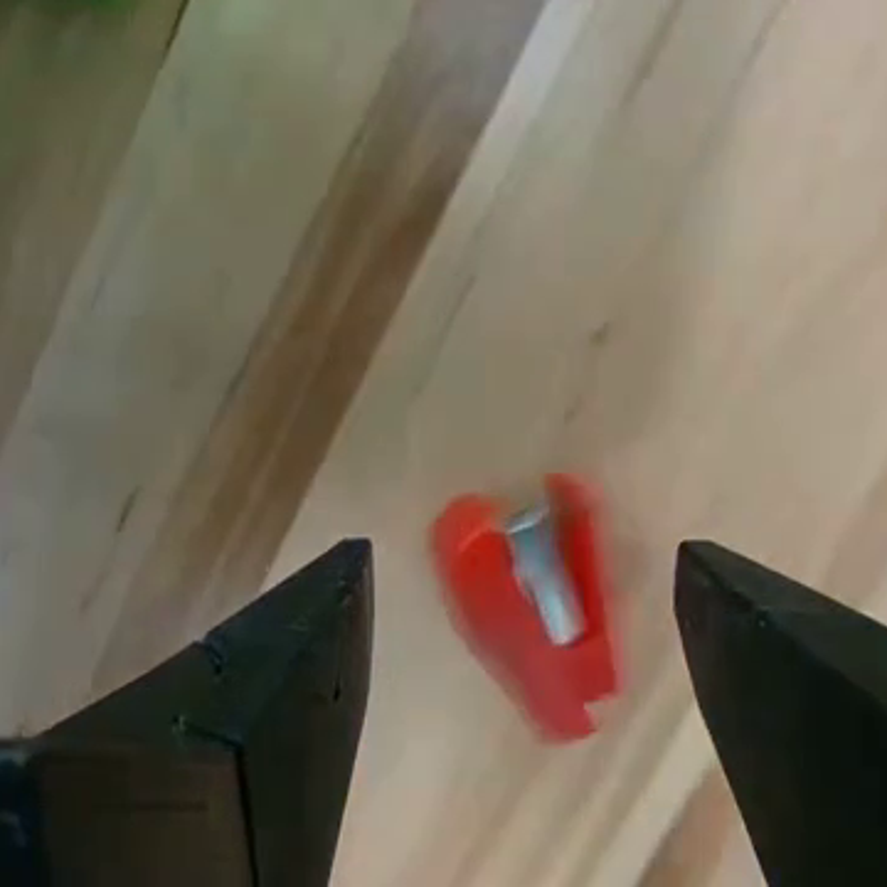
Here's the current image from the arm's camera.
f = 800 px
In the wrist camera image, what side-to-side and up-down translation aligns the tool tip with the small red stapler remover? left by 0.0 cm / down by 0.7 cm
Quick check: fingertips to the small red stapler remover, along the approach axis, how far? 0.8 cm
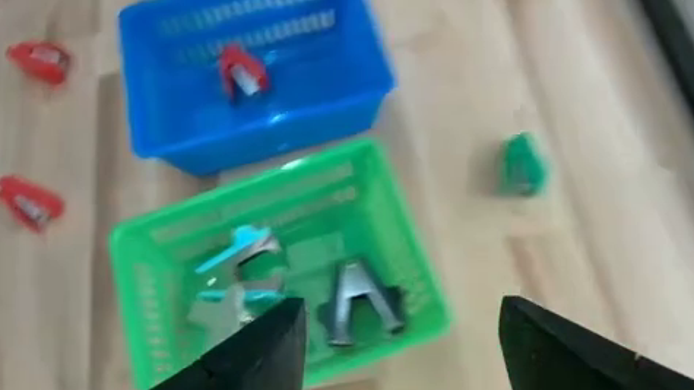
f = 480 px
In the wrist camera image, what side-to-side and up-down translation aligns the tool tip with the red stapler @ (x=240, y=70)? left by 9.8 cm / up by 4.7 cm
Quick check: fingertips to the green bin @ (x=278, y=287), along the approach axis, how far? 15.0 cm
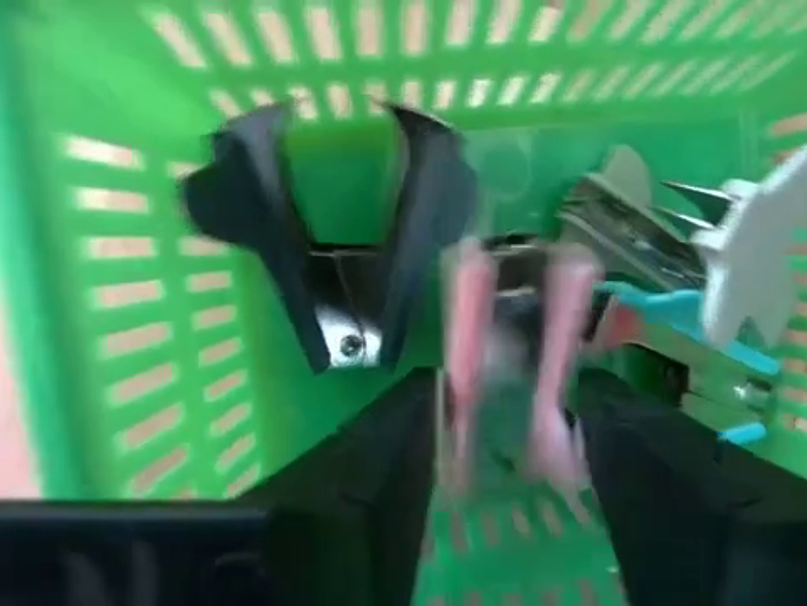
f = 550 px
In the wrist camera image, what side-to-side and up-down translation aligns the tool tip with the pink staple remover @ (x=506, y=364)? left by 0.1 cm / up by 0.9 cm
